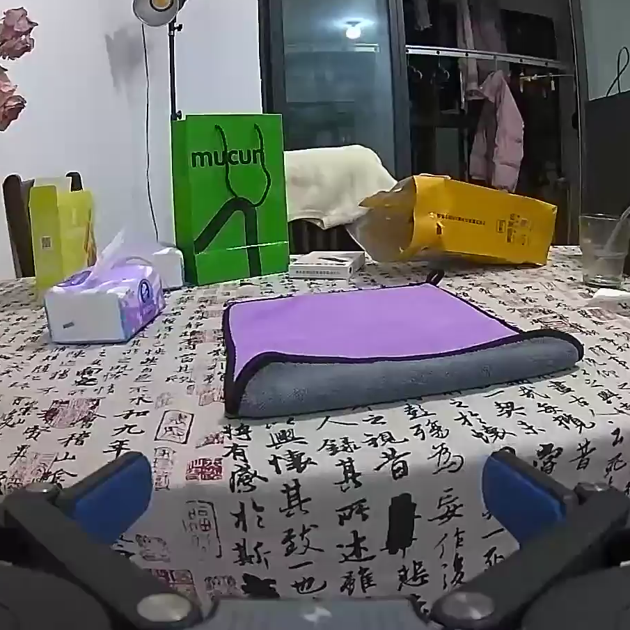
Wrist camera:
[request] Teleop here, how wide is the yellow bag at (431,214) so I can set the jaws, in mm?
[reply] approx. 113 mm
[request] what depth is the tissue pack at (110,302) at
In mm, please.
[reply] approx. 513 mm
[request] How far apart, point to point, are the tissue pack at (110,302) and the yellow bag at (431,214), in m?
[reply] approx. 0.457 m
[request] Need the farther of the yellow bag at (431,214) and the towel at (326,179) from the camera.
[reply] the towel
